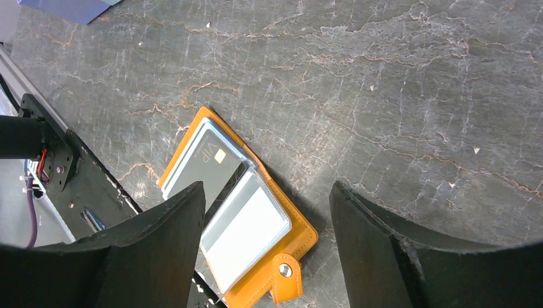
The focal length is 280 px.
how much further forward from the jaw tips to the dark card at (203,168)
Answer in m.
0.066m

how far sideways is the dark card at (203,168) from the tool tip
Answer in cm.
left: 5.8cm

